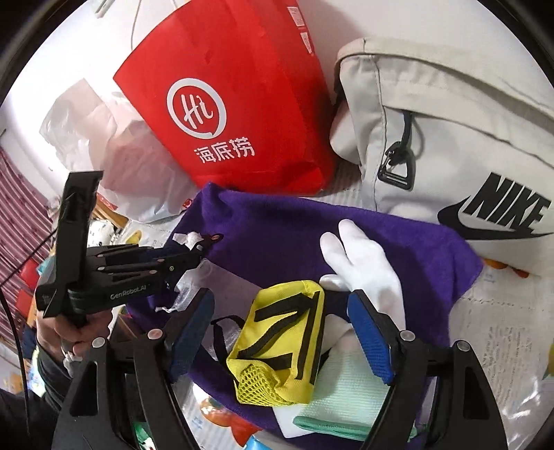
For the spot at pixel (356, 212) versus the spot at pixel (355, 76), closer to the camera is the spot at pixel (355, 76).
The distance from the camera to the spot at pixel (249, 279) is 23.0 cm.
A straight line from the spot at pixel (420, 218) to the spot at pixel (249, 279) would be 18.7 cm long.
The camera sees the spot at pixel (420, 218) at a depth of 16.5 cm.
The distance from the camera to the spot at pixel (440, 97) is 9.5 cm.
A straight line from the spot at pixel (355, 76) to the spot at pixel (302, 159) would be 10.9 cm long.
